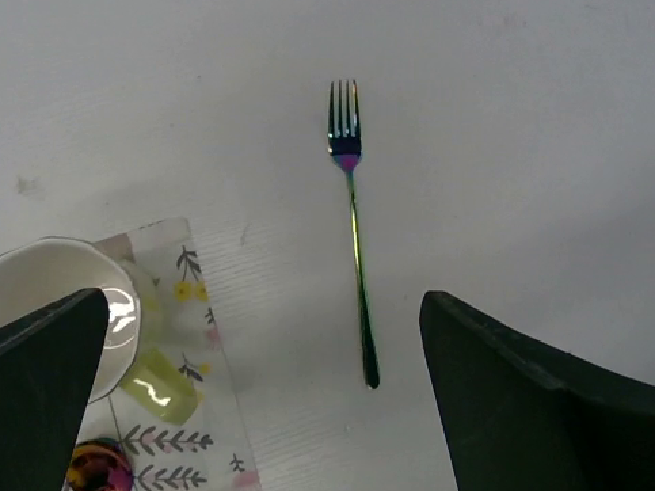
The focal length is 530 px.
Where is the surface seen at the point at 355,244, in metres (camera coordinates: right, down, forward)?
(0.019, 0.000, 0.375)

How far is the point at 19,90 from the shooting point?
35.3 centimetres

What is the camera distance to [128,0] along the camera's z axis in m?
0.372

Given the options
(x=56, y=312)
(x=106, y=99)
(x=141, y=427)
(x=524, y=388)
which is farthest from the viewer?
(x=106, y=99)

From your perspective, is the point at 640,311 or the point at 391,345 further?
the point at 640,311

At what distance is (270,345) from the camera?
1.176 feet

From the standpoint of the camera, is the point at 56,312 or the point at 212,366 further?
the point at 212,366

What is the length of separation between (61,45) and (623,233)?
431 millimetres

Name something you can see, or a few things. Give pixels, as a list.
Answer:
- cup (33,299)

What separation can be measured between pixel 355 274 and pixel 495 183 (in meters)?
0.124

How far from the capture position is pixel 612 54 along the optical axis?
0.422 m

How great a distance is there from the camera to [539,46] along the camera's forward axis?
16.32 inches

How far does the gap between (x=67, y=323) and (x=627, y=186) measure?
0.412 m

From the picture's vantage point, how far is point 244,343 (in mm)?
356

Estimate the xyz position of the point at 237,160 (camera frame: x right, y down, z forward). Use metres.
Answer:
(-0.063, -0.060, 0.370)

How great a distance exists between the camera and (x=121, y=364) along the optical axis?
24.1cm

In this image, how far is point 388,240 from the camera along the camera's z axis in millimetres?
379

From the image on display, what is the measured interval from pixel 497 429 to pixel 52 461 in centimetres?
9.3
